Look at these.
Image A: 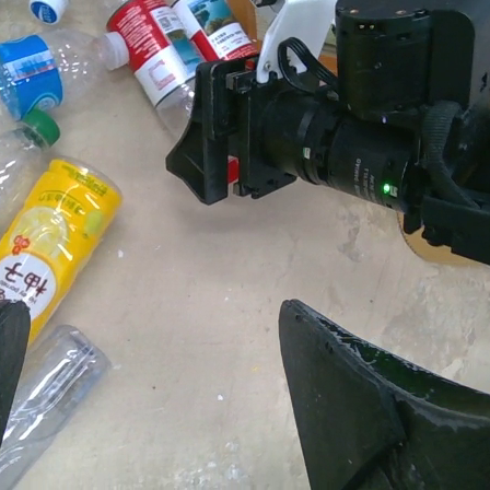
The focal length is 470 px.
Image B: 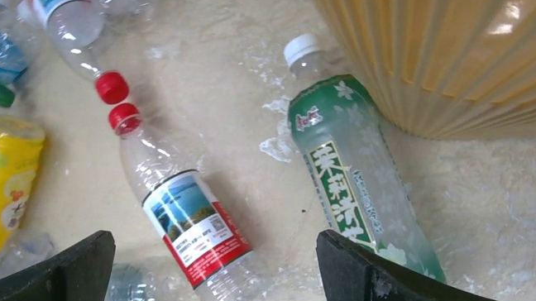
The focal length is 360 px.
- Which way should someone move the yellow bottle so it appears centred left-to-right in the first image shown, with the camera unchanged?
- Right
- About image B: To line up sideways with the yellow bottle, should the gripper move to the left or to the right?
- Left
